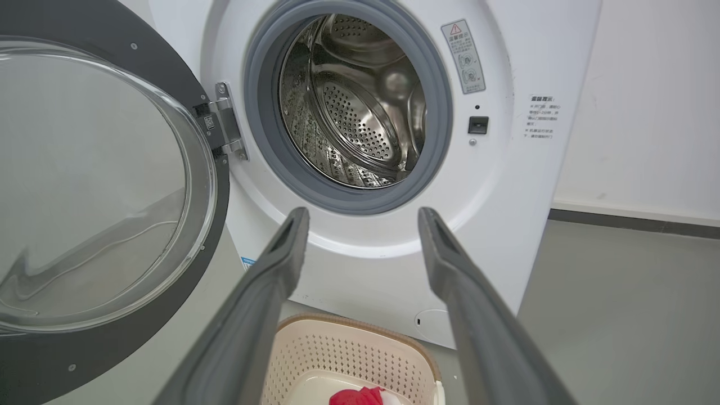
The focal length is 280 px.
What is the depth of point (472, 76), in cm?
32.9
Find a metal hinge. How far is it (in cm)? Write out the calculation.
Position in the image: (214, 113)
Endpoints: (203, 128), (235, 120)
Apparent size = sqrt((235 - 203)^2 + (128 - 120)^2) = 33 px
Real size: about 5.6 cm
Distance = focal length * real size / apparent size = 280 * 5.6 / 33 = 47.5 cm
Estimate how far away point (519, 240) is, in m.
0.389
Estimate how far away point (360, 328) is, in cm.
50.6
